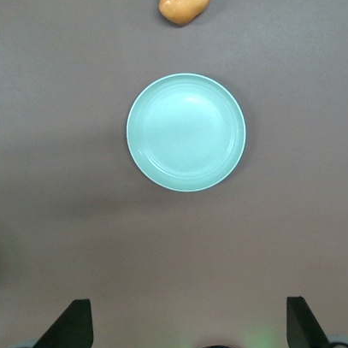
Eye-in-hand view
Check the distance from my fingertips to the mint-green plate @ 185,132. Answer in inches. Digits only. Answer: 16.9
